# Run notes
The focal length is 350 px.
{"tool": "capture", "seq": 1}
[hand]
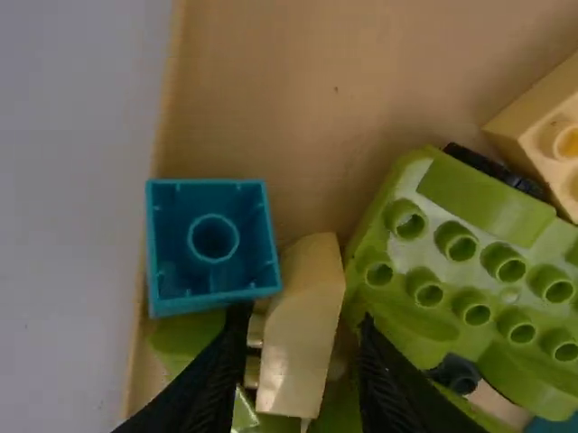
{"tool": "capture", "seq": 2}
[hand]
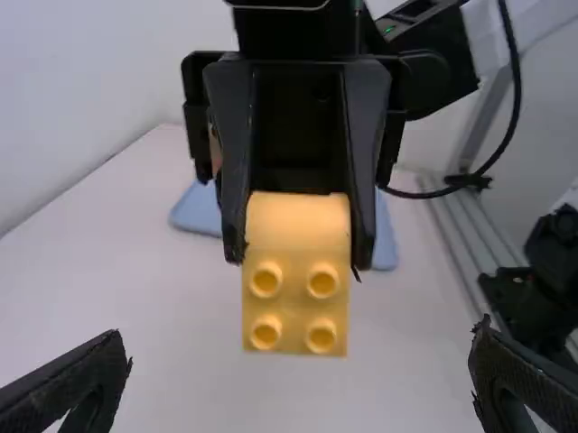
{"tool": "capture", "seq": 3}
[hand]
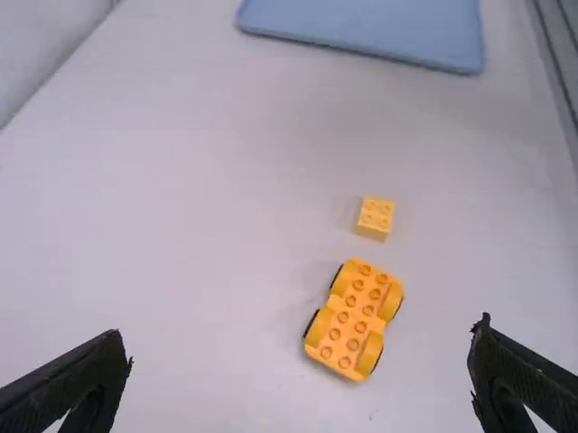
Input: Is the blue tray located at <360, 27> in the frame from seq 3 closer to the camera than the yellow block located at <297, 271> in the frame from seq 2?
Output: nope
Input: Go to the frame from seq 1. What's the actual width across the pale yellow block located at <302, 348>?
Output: 1.9 cm
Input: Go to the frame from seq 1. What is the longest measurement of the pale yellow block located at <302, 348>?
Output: 5.6 cm
